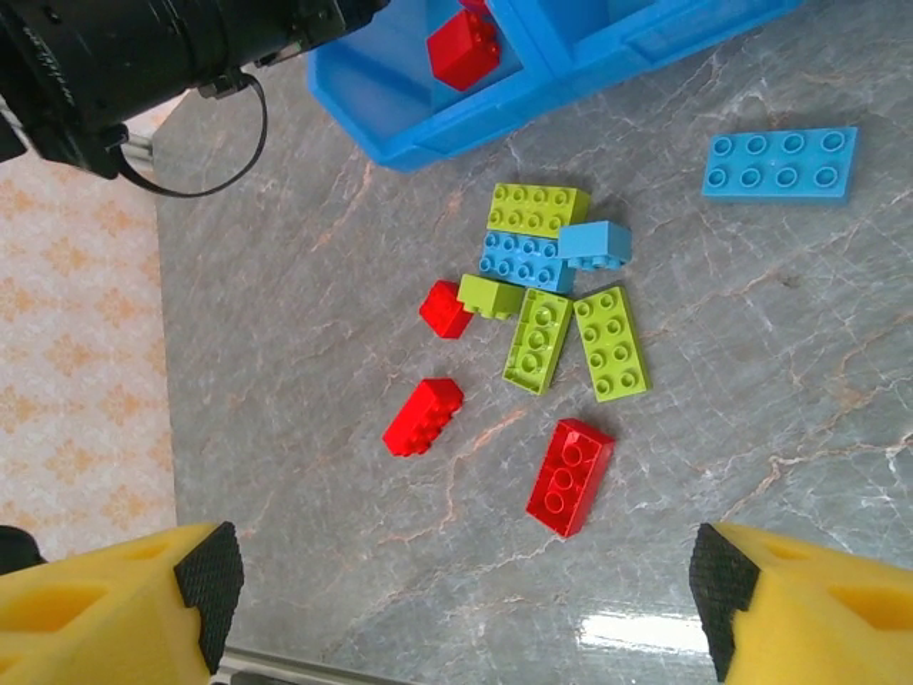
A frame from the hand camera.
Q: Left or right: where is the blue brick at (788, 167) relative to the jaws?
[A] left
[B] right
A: [B] right
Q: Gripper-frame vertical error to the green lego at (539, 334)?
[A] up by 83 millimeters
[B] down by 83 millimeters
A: [B] down by 83 millimeters
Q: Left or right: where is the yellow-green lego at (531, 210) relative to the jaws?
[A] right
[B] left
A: [A] right
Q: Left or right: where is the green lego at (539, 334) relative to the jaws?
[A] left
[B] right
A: [B] right
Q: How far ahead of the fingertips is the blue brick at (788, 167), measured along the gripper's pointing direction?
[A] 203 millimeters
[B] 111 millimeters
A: [A] 203 millimeters
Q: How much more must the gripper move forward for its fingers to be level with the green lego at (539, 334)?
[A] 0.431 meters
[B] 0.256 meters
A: [B] 0.256 meters
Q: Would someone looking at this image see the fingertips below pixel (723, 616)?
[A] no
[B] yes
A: [A] no
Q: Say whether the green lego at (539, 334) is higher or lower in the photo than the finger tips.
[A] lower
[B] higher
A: [B] higher
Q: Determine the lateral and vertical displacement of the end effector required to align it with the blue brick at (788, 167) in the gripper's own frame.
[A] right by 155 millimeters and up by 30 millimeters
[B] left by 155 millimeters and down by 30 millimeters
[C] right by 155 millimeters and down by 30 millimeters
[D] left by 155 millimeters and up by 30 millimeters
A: [A] right by 155 millimeters and up by 30 millimeters
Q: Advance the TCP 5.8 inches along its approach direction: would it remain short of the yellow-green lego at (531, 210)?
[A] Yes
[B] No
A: [A] Yes
